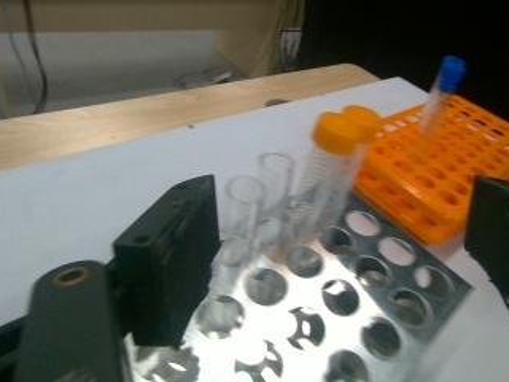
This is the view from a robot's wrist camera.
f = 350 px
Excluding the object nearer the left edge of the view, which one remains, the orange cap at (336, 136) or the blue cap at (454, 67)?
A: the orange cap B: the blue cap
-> B
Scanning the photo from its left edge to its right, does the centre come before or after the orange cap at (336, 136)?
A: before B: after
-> A
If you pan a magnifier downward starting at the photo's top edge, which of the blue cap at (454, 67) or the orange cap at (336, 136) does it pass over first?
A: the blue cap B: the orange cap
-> A
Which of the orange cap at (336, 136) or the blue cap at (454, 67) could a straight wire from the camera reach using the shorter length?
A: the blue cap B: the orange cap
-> B
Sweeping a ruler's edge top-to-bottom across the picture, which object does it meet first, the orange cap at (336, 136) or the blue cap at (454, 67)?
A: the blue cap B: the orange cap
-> A
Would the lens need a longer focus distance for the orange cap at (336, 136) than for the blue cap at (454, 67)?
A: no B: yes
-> A
